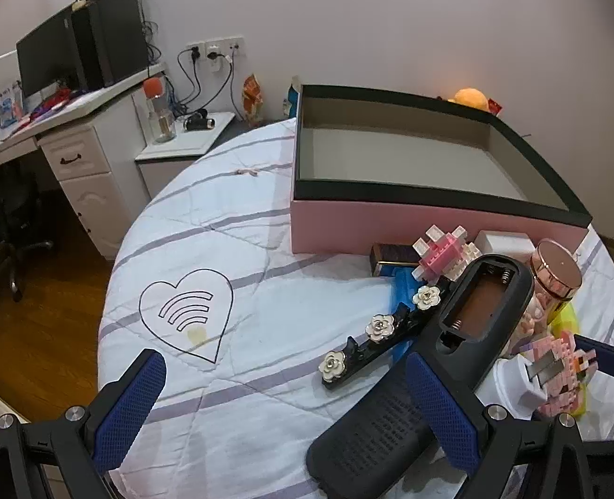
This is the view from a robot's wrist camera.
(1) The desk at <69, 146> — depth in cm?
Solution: 67.7 cm.
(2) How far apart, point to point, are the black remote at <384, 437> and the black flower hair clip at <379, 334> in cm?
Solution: 5.7 cm.
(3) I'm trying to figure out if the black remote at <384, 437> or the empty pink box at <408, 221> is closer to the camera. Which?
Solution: The black remote.
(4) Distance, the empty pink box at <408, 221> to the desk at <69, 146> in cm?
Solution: 103.4 cm.
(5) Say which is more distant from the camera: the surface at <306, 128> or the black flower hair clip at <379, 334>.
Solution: The surface at <306, 128>.
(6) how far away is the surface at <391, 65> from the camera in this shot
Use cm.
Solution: 96.7 cm.
